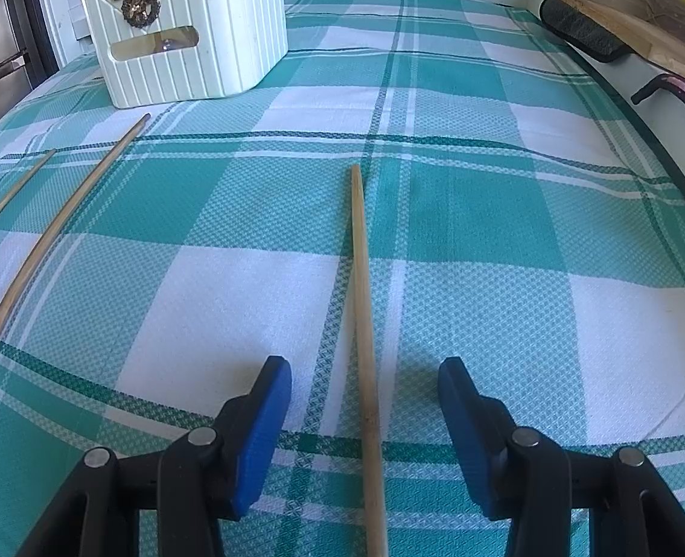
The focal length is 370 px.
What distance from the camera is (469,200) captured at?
0.176 m

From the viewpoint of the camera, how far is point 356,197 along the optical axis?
0.176 m

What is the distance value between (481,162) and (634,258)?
0.334 feet

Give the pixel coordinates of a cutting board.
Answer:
[652,31]

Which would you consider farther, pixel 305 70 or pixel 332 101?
pixel 305 70

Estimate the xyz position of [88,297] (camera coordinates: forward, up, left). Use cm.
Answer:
(14.9, -1.0, 12.3)

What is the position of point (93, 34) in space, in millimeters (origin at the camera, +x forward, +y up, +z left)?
(214, 208, 222)

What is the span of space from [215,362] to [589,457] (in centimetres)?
12.4

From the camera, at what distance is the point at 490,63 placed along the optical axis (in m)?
0.294

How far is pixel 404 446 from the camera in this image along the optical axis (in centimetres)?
10.9

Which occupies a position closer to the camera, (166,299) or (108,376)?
(108,376)

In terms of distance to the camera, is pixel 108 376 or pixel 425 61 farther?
pixel 425 61

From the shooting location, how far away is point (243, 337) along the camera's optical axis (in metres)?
0.136

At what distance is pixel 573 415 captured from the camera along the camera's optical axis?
10.8 cm

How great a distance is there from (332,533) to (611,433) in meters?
0.103

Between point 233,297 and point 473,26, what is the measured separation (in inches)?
18.75

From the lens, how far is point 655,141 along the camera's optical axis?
0.200 m

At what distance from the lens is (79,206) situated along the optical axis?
0.193m
